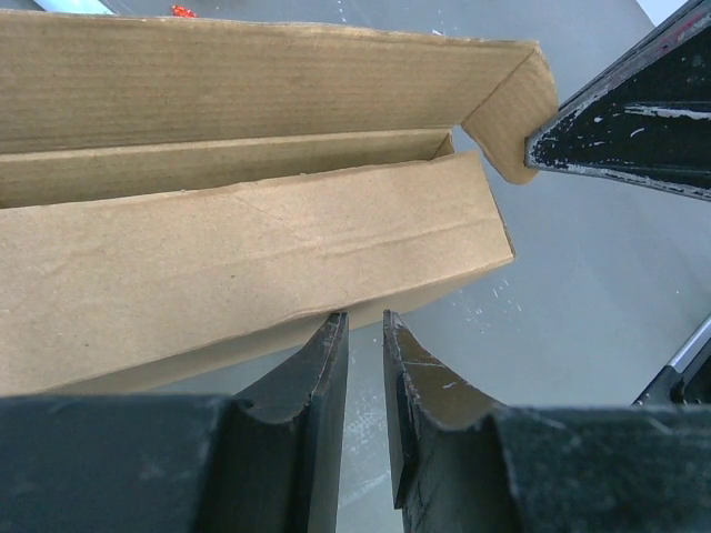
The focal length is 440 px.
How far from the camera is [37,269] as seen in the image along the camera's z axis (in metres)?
0.109

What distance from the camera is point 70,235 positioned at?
11.4 centimetres

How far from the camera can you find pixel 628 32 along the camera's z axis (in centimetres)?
47.4

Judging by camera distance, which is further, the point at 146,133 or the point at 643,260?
the point at 643,260

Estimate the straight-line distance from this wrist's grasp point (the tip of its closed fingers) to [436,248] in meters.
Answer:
0.038

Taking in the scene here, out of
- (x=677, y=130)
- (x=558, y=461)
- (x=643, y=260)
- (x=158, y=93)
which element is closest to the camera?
(x=558, y=461)

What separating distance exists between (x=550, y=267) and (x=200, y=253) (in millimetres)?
258

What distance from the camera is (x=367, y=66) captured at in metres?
0.129

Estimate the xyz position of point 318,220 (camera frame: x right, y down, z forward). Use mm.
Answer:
(-14, -15, 144)

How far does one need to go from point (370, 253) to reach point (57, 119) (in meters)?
0.095

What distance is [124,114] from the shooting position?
0.371ft

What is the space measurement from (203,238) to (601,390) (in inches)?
11.00

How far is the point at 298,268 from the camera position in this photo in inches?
5.39

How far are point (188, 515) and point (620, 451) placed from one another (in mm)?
31

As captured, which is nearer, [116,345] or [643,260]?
[116,345]

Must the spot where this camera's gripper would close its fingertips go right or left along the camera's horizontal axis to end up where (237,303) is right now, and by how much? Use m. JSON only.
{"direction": "left", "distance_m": 0.037}

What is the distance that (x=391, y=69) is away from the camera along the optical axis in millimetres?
134

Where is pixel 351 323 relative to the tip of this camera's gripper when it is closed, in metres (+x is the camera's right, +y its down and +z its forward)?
(-0.005, 0.006, 0.041)

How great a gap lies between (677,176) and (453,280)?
7.9 centimetres

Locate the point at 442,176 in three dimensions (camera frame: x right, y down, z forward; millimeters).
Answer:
(31, -35, 166)

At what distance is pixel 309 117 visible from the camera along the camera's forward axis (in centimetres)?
14.2

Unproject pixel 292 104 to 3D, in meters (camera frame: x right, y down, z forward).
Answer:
(-0.021, -0.050, 0.134)

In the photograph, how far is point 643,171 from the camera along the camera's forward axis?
142 millimetres

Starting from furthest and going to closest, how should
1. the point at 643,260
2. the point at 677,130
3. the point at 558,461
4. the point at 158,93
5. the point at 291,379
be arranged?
the point at 643,260 → the point at 677,130 → the point at 158,93 → the point at 291,379 → the point at 558,461

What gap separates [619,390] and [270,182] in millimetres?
282

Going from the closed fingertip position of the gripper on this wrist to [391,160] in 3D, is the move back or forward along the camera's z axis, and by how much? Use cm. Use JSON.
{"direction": "forward", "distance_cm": 3.6}

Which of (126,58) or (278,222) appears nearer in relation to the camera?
(126,58)
